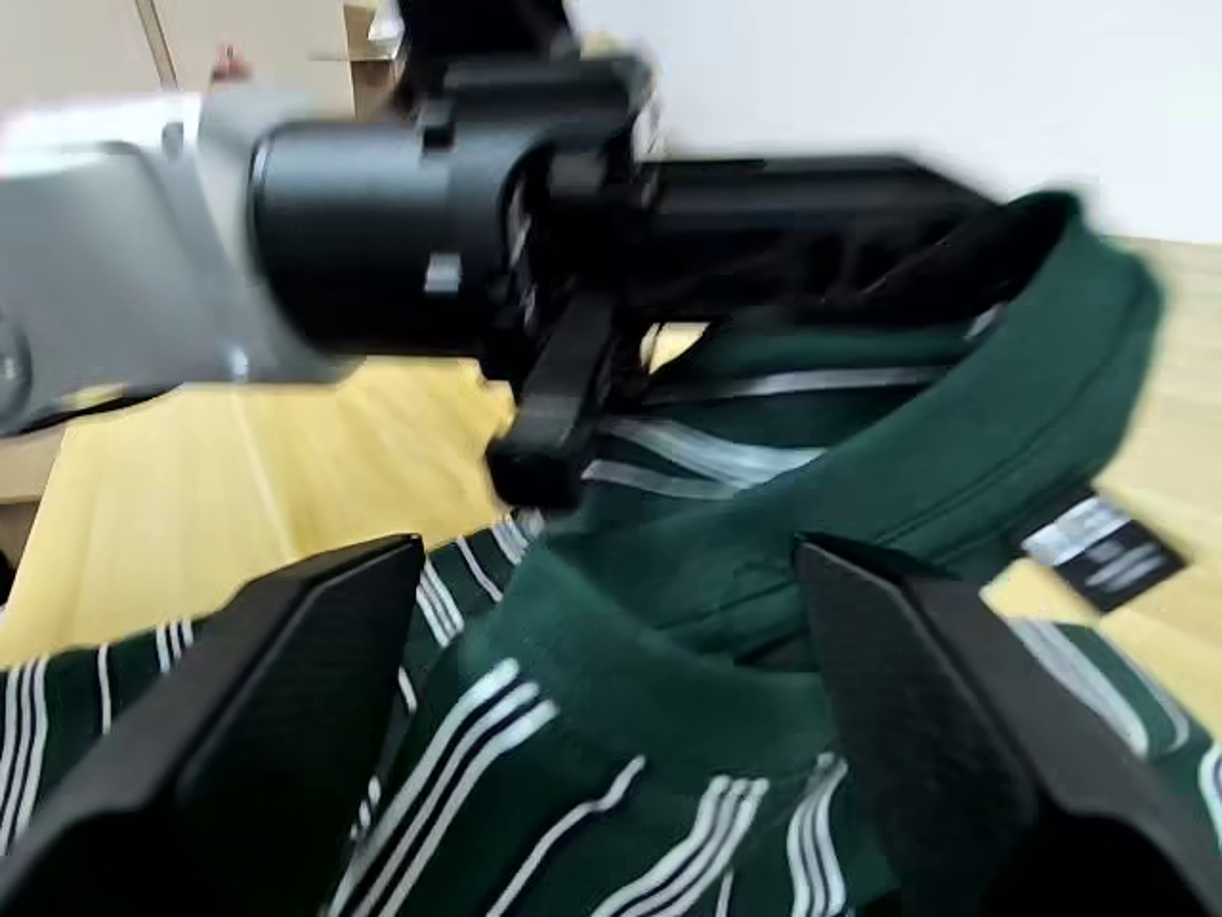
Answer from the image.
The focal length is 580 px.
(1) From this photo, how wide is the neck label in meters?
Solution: Around 0.018 meters
